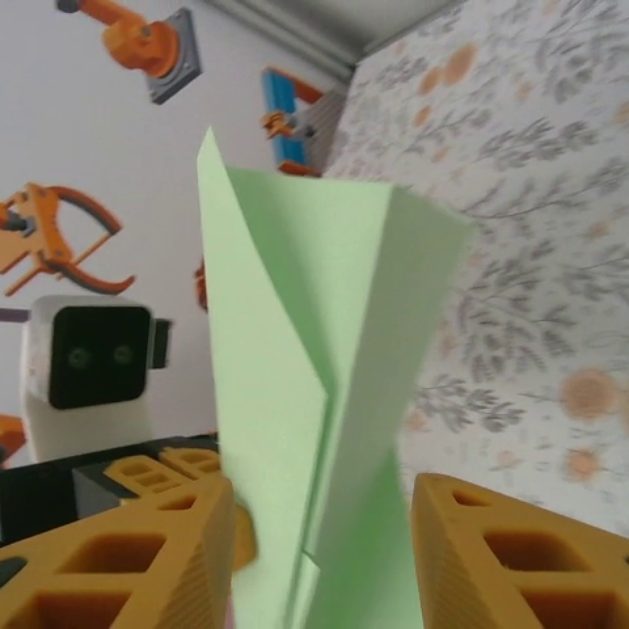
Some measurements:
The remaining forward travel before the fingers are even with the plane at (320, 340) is 5.0 centimetres.
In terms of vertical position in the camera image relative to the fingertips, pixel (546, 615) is further down.
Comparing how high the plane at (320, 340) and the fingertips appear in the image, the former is higher.
